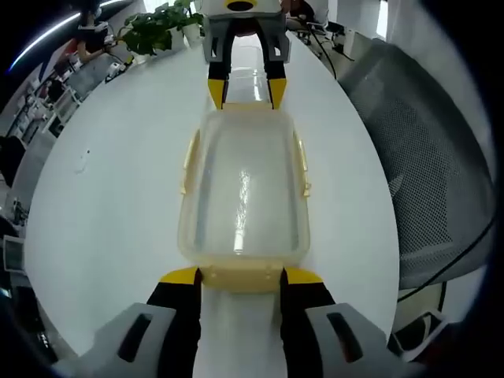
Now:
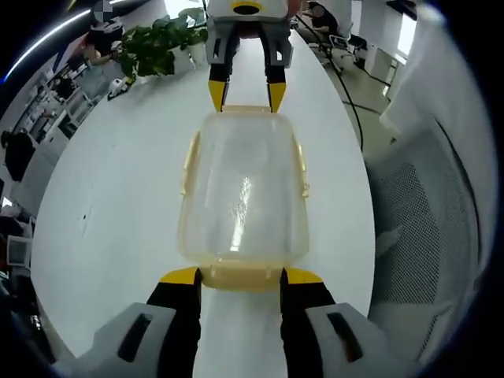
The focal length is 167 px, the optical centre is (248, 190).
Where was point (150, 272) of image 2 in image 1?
[156, 158]
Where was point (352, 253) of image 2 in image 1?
[344, 124]
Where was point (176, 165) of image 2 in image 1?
[184, 90]
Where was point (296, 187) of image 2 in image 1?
moved
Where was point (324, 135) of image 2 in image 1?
[301, 68]
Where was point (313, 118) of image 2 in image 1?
[291, 61]
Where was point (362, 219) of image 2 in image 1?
[344, 107]
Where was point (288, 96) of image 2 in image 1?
hidden
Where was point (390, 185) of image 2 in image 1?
[361, 90]
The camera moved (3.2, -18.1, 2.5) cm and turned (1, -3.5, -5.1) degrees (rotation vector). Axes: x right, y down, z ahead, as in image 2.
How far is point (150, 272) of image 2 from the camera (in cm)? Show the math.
In image 1: (156, 158)
Lens distortion: too large to triangulate
Estimated depth: about 20.3 cm
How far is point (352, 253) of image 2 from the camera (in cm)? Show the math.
In image 1: (344, 124)
Lens distortion: too large to triangulate
Estimated depth: about 19.5 cm
